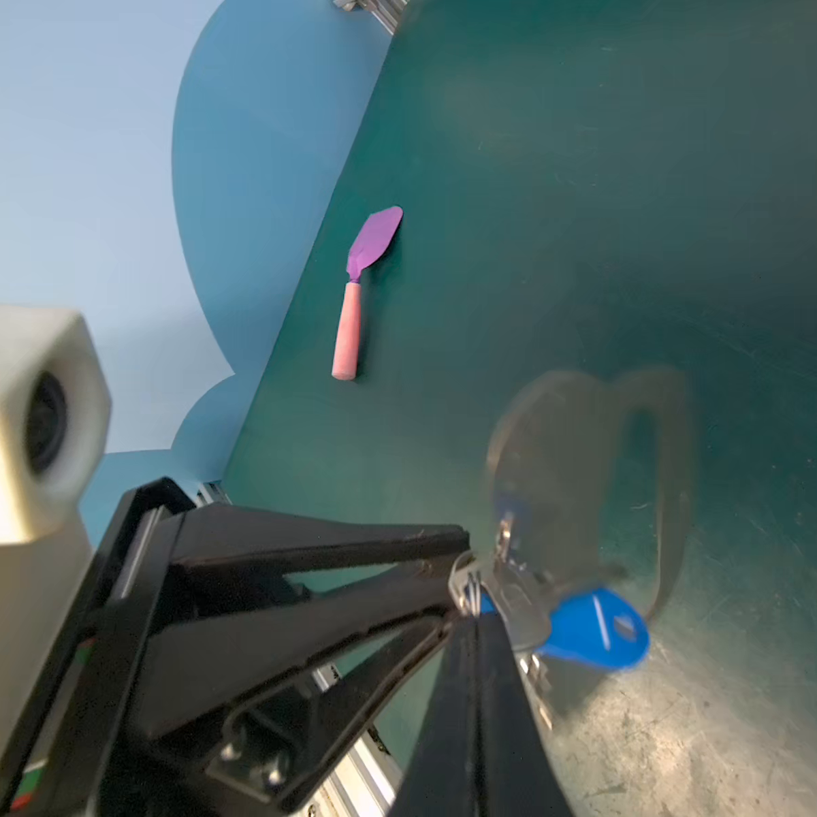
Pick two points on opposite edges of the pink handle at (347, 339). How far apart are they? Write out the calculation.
Actual span ≈ 10.4 cm
Opposite edges: (343, 379), (354, 282)
Span in the image = √((354 − 343)² + (379 − 282)²) = 98 px
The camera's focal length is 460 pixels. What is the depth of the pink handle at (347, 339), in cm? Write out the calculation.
Distance from the camera = focal length × actual span ÷ span in the image = 460 × 10.4 ÷ 98 = 48.8 cm
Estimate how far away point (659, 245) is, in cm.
32.5
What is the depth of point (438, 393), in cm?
42.6
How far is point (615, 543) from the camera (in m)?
0.292
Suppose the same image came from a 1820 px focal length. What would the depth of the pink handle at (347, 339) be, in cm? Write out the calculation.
Distance from the camera = focal length × actual span ÷ span in the image = 1820 × 10.4 ÷ 98 = 193.1 cm
